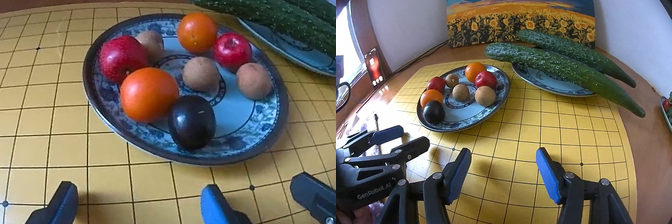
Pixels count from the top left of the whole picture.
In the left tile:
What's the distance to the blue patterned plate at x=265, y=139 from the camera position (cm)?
13.8 cm.
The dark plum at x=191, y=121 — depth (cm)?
12.0 cm.
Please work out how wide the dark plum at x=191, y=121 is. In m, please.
0.024 m.
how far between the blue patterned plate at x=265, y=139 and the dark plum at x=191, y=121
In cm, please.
5.6 cm.
